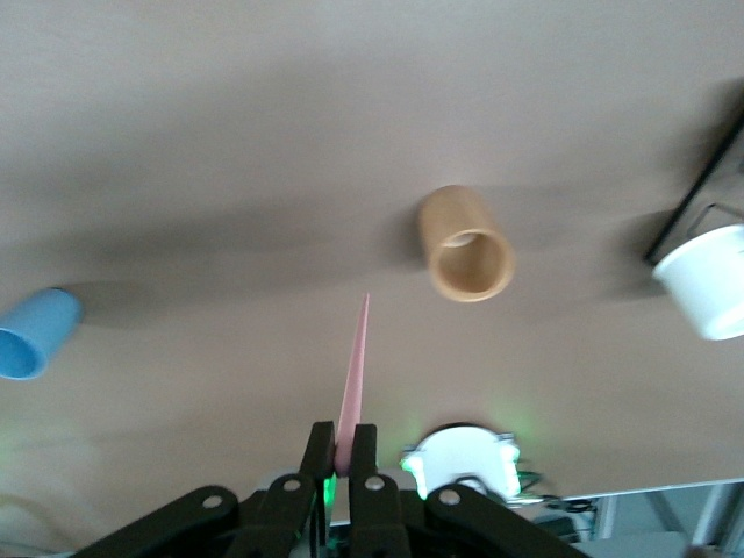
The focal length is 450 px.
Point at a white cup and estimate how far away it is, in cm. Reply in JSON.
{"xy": [709, 283], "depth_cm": 44.2}
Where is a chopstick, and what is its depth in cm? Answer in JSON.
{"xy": [355, 372], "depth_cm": 22.0}
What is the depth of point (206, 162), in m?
0.506
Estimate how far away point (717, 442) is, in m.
0.776
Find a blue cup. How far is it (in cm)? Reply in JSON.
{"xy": [36, 334], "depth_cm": 51.4}
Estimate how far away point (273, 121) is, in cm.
48.3
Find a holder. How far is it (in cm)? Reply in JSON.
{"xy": [470, 245], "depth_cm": 53.6}
